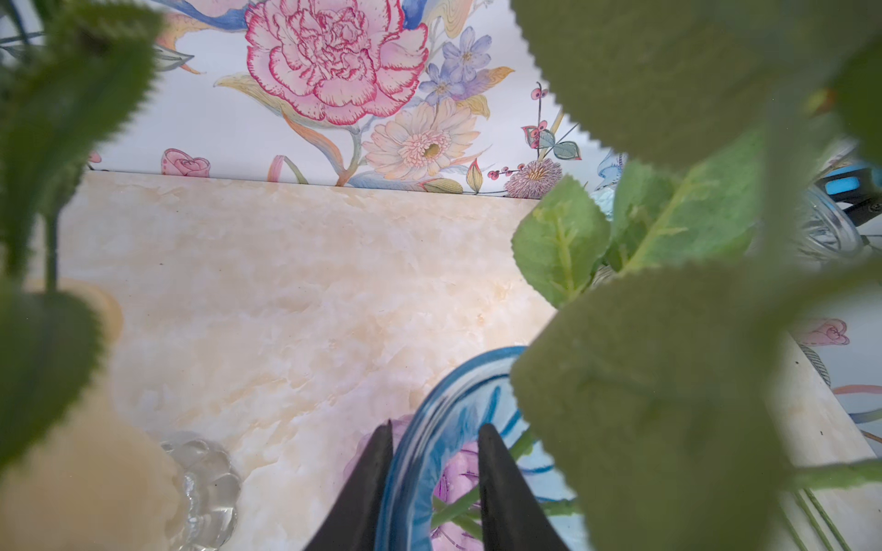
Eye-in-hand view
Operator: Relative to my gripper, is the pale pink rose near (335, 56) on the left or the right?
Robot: To bring the tool in line with the pale pink rose near (335, 56), nudge it left.
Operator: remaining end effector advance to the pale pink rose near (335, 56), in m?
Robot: For the fingertips to be even with the pale pink rose near (335, 56), the arm must advance 0.271m.
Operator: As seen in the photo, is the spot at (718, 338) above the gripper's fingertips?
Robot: Yes.
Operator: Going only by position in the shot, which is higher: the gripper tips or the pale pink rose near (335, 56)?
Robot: The pale pink rose near (335, 56) is higher in the shot.
